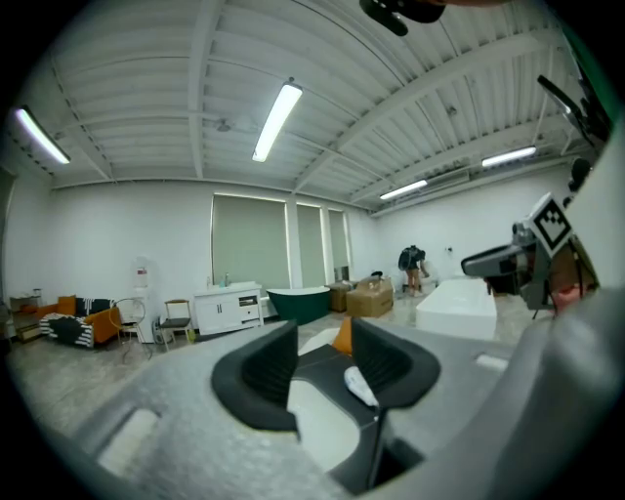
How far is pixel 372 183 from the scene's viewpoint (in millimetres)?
3425

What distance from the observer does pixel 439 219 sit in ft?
11.142

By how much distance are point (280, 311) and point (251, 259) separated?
113.5cm

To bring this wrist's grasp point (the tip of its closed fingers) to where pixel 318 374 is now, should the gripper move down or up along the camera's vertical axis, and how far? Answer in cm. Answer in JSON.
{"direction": "down", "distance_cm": 36.8}

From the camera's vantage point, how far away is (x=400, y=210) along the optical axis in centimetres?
429.5

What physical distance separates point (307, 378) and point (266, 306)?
2536 millimetres

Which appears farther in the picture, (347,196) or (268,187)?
(347,196)

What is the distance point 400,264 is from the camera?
329.8 cm

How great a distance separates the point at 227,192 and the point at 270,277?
1.907 meters

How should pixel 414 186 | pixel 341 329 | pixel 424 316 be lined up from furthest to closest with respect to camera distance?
pixel 414 186
pixel 341 329
pixel 424 316

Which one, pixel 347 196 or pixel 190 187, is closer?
pixel 190 187

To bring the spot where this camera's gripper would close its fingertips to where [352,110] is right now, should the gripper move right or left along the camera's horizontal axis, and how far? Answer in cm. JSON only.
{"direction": "right", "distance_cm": 38.8}

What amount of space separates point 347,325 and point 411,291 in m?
2.754

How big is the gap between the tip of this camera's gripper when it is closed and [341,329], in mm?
1670

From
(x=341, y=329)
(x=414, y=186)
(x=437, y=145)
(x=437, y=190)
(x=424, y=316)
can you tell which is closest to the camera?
(x=424, y=316)

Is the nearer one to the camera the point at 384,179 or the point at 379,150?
the point at 379,150

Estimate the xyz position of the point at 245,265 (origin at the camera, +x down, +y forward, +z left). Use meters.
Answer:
(0.356, 2.617, 1.422)

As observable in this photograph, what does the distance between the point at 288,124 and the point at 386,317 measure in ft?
11.029

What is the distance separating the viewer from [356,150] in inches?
87.36

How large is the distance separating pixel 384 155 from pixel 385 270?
12.087ft

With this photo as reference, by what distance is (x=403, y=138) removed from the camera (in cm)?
184.7

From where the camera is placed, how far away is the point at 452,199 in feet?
10.085

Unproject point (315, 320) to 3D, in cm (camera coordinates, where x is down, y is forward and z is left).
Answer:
(137.3, 253.9, 7.7)

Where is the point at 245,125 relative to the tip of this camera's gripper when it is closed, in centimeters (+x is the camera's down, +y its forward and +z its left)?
(-135.3, 110.0, 80.6)

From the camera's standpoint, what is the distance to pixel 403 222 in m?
4.255

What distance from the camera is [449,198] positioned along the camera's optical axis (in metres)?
3.134

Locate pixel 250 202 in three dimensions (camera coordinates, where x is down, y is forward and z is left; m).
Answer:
(-0.911, 2.809, 1.440)
